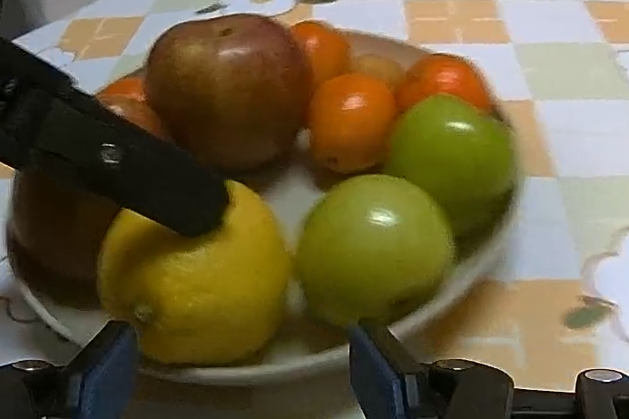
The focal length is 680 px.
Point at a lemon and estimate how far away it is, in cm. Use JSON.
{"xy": [201, 300], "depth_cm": 17.4}
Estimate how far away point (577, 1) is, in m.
0.36
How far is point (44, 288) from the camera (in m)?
0.22
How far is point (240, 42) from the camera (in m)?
0.25
